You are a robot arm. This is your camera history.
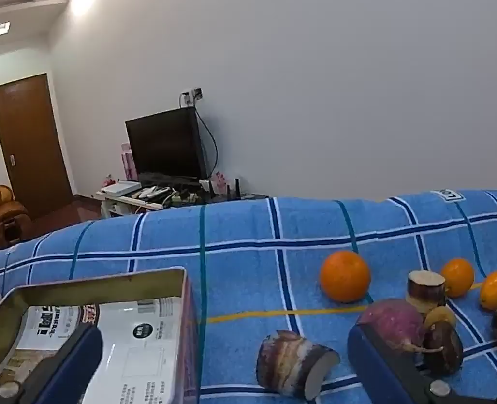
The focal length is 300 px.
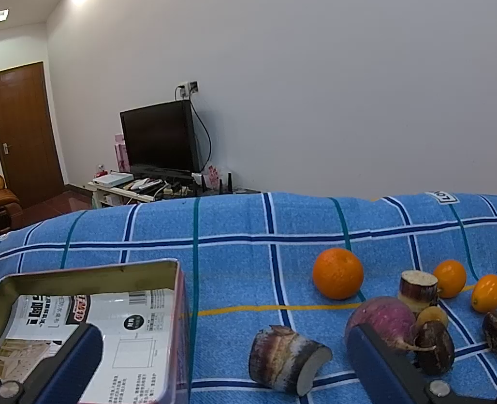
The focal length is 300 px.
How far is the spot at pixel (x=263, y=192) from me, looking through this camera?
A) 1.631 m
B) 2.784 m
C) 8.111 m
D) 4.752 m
A)
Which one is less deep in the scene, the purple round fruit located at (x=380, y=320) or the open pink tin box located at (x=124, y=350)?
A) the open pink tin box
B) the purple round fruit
B)
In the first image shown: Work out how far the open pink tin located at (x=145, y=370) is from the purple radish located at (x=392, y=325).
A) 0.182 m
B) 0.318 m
A)
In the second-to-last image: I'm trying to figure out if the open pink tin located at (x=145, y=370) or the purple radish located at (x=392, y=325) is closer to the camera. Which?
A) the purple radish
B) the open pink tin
A)
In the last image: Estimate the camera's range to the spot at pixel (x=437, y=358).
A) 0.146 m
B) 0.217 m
A)
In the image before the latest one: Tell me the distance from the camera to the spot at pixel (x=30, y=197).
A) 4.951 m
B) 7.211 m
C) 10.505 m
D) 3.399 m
D)
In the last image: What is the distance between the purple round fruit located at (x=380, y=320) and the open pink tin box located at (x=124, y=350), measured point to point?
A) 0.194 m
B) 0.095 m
A)
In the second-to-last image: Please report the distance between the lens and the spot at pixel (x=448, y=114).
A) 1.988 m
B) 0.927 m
B)
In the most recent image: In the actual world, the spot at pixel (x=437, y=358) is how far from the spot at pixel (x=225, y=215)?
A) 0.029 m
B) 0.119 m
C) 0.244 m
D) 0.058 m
C)
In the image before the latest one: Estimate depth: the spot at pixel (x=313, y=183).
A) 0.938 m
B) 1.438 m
B)
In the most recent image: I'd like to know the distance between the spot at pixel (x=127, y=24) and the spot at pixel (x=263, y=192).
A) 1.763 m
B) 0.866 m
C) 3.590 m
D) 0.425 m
A)
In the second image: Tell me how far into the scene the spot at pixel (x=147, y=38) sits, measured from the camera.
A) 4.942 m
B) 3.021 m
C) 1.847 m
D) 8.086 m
C)
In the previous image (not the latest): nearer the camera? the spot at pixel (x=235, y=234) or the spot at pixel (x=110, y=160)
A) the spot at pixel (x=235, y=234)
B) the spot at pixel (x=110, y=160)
A)
